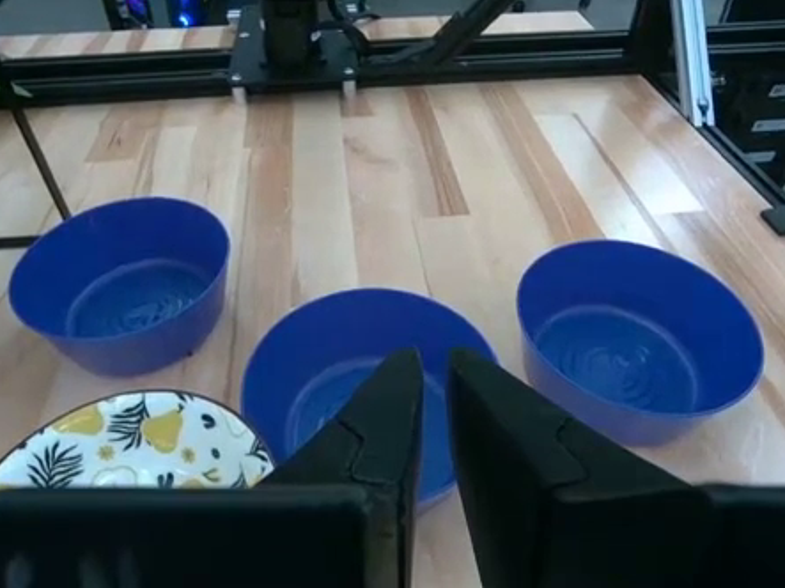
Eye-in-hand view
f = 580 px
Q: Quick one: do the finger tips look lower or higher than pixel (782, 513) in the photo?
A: higher
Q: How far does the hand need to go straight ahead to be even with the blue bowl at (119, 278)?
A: approx. 269 mm
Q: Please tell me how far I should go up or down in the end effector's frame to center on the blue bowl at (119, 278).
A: down 80 mm
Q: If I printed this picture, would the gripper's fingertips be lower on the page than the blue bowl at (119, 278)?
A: yep
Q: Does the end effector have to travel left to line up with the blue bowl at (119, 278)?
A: yep
